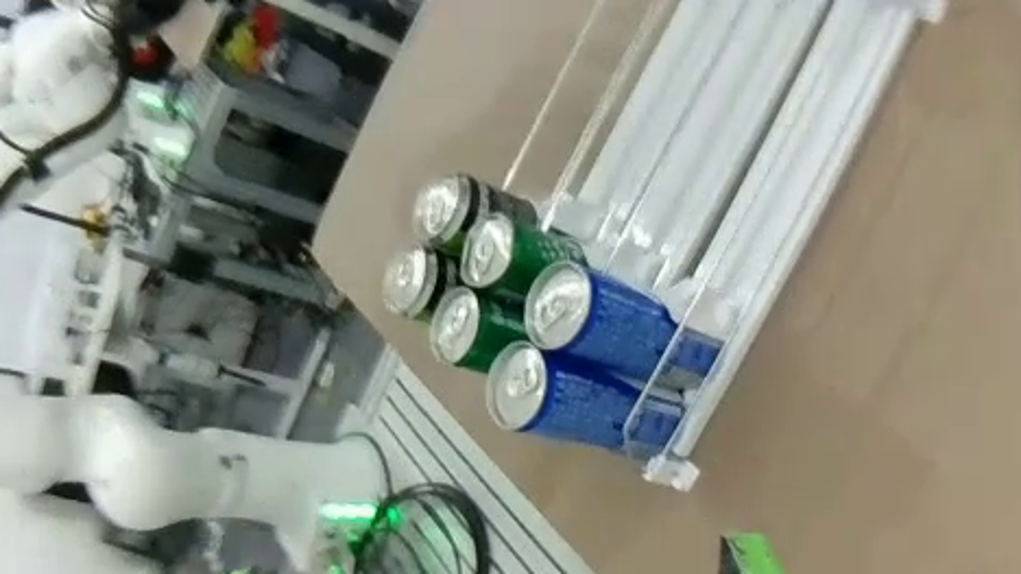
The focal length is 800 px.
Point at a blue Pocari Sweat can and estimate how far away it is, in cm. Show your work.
Pixel: (585, 315)
Edge pixels: (608, 367), (635, 289)
Span in the image = √((635 − 608)² + (367 − 289)²) = 83 px
Actual span ≈ 4.8 cm
Distance = focal length × actual span ÷ span in the image = 800 × 4.8 ÷ 83 = 46.3 cm
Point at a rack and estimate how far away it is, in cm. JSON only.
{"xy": [712, 156], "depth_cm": 55.8}
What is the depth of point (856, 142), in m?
0.475
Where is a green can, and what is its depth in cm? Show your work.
Pixel: (474, 326)
Edge pixels: (465, 368), (490, 298)
Span in the image = √((490 − 465)² + (368 − 298)²) = 74 px
Actual span ≈ 4.7 cm
Distance = focal length × actual span ÷ span in the image = 800 × 4.7 ÷ 74 = 50.8 cm
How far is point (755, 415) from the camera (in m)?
0.497
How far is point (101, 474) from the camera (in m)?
0.778
